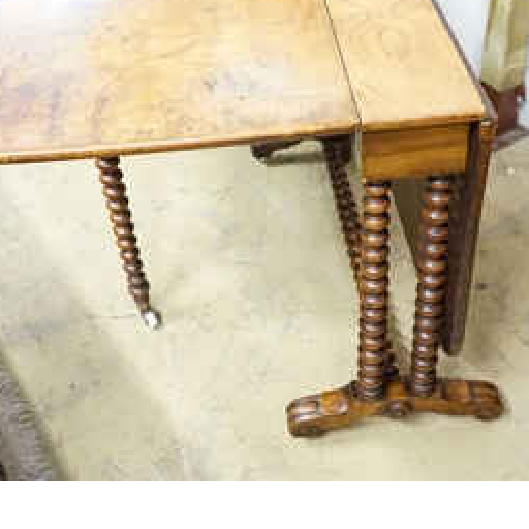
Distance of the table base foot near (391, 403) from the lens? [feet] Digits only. 6
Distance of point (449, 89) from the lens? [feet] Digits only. 5
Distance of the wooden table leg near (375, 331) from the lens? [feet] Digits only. 6
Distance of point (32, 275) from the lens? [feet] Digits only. 7
